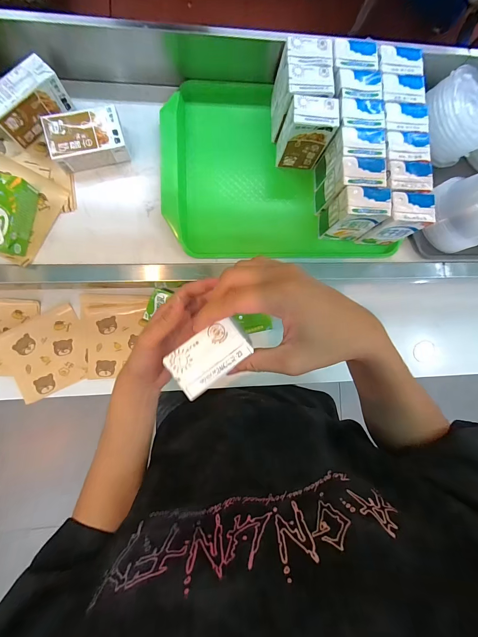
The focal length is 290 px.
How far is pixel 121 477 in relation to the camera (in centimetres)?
32.5

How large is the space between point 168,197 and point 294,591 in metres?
0.473

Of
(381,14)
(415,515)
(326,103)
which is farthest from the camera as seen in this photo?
(381,14)

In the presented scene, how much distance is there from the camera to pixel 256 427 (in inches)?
13.78

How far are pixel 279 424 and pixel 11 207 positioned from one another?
47.4cm

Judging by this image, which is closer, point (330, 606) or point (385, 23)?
point (330, 606)

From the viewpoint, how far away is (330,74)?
0.402 m

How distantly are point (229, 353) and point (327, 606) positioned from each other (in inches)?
6.51

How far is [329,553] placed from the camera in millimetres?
198

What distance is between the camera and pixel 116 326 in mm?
574

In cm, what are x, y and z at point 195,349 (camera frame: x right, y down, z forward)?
(-3.5, 2.5, 23.1)

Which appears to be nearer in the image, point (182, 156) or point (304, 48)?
point (304, 48)

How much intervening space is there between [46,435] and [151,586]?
1.536 meters

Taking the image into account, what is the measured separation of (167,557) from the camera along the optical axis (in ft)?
0.691

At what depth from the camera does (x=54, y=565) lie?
27.2 cm

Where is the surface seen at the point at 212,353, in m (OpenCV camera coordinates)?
(-0.021, 0.028, 0.231)

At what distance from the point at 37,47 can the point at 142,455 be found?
0.639 meters

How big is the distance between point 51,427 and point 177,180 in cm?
145.8

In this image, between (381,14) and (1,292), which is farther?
(381,14)

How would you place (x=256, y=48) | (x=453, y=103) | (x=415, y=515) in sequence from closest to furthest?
(x=415, y=515) → (x=453, y=103) → (x=256, y=48)

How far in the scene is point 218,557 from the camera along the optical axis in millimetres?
208

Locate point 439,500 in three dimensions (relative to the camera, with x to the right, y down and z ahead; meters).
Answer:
(0.158, 0.144, 0.229)

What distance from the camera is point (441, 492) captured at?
0.237 meters
